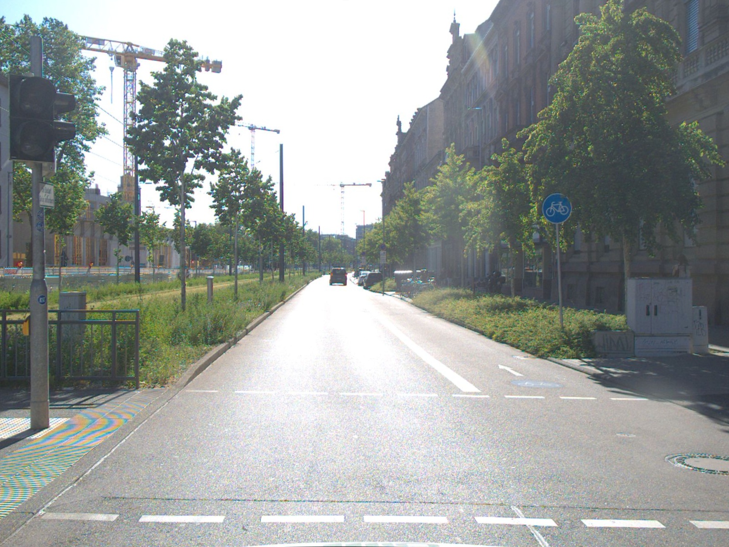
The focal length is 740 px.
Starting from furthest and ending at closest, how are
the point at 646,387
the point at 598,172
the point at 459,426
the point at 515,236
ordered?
the point at 515,236 > the point at 598,172 > the point at 646,387 > the point at 459,426

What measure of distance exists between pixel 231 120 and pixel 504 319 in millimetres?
8524

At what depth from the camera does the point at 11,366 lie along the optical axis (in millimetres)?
9568

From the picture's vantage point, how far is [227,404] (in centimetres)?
850

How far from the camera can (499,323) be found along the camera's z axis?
19.2 metres

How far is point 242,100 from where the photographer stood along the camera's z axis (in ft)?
55.0

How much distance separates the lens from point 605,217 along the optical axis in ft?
49.2

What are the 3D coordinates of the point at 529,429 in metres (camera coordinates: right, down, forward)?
(1.64, 1.48, 7.37)

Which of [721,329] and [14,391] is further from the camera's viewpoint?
[721,329]

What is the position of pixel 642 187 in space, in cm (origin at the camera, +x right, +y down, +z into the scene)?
(561, -166, 1503)

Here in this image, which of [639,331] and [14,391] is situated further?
[639,331]

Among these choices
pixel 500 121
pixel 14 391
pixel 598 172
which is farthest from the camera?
pixel 500 121

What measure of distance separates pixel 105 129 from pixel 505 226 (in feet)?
172

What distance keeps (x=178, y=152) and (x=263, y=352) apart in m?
5.24

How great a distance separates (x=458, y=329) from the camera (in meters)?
21.3

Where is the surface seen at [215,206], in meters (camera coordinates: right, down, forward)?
(-5.35, -2.30, 26.21)

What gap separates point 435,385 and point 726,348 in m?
7.91

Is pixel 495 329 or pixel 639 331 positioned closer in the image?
pixel 639 331

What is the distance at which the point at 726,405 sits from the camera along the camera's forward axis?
903cm

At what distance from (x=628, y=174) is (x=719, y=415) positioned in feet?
23.0

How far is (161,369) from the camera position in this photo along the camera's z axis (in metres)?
10.4

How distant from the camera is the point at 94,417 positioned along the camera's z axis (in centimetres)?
747

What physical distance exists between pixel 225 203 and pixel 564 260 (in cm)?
1644
